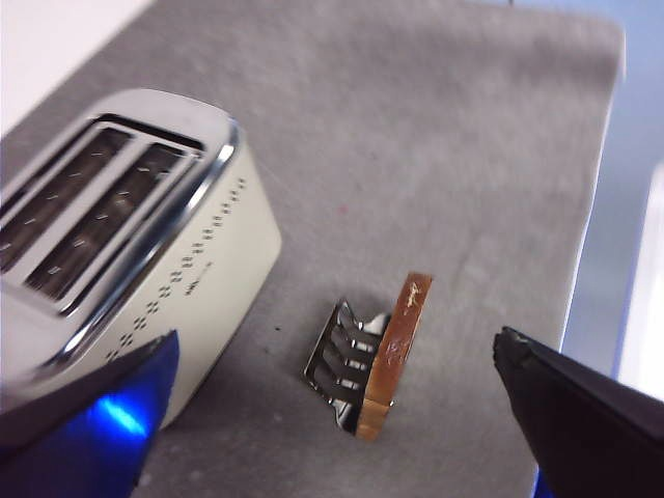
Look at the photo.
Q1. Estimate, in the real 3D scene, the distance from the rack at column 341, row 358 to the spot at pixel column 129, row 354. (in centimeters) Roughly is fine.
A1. 34 centimeters

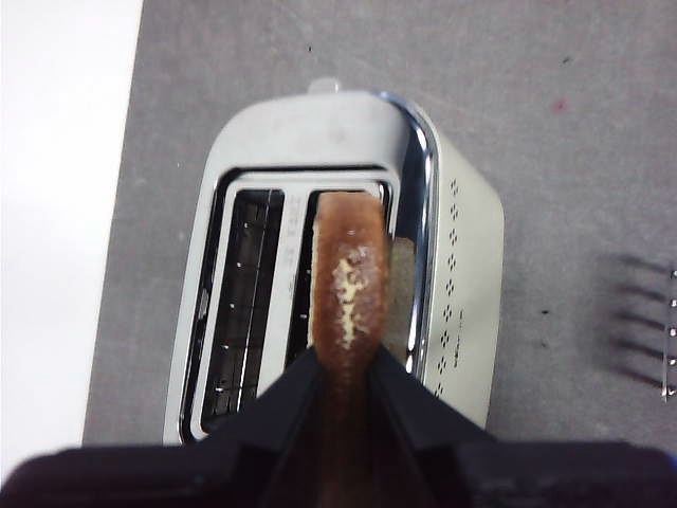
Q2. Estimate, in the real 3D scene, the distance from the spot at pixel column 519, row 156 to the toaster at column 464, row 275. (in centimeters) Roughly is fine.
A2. 16 centimeters

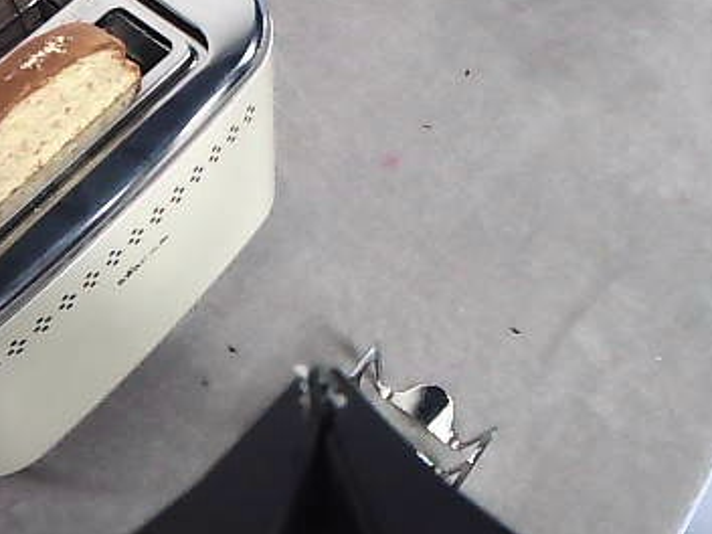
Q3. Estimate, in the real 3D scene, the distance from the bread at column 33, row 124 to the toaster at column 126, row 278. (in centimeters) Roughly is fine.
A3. 9 centimeters

